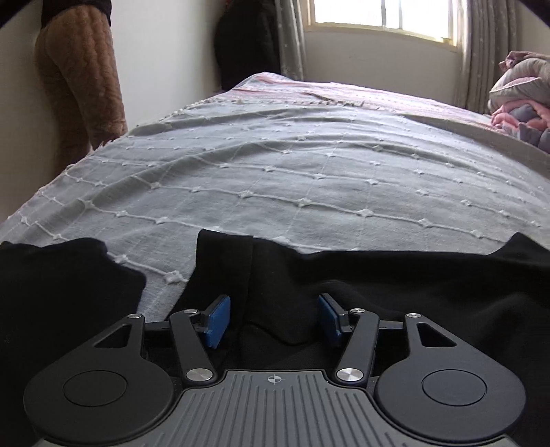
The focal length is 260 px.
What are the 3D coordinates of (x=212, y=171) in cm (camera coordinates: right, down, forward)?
(-9.2, -9.8, 35.6)

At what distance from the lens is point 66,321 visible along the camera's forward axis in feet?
0.465

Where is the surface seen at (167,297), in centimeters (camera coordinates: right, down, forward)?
(-9.1, 4.9, 19.7)

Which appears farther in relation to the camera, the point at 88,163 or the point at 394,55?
the point at 394,55

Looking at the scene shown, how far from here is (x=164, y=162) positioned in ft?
1.271

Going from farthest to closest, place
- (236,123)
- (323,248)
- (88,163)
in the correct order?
(236,123) → (88,163) → (323,248)

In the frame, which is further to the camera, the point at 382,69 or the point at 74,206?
the point at 382,69

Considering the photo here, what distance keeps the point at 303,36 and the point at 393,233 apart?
2155 millimetres

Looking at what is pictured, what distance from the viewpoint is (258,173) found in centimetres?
34.4

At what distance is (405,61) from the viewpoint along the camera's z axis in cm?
158.5

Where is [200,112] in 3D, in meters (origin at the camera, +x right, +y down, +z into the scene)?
(-0.224, -0.370, 0.669)

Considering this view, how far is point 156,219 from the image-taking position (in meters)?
0.278

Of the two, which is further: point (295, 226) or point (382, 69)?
point (382, 69)

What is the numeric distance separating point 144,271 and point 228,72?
6.706 ft

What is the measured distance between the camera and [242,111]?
26.52 inches

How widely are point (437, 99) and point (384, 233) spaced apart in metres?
2.244

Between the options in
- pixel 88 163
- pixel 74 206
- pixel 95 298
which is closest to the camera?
pixel 95 298

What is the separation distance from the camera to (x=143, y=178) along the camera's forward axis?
13.39 inches

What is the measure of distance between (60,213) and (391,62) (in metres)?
2.365

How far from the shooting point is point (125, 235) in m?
0.257

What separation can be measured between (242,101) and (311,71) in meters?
1.547

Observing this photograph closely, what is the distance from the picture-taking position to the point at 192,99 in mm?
1565

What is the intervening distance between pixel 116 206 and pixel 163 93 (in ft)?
4.593
